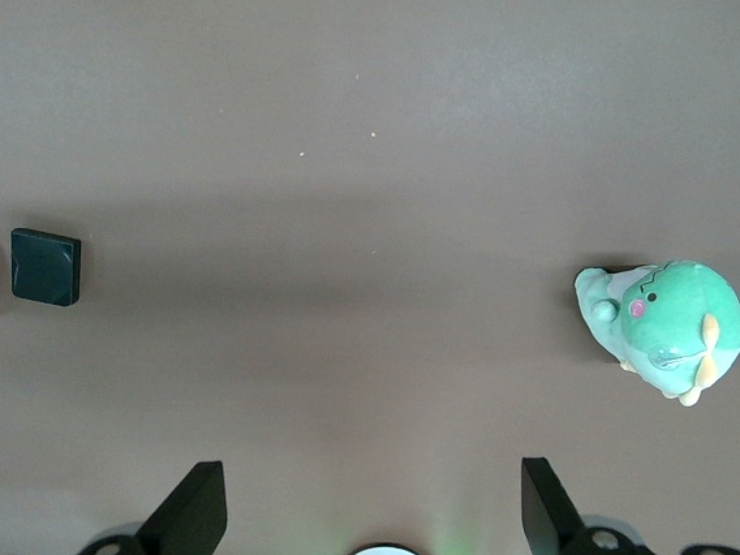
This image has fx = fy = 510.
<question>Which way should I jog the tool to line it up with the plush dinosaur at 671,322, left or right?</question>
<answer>Confirmed: right.</answer>
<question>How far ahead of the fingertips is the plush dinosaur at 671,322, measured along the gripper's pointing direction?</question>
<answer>I'd say 27.3 cm.</answer>
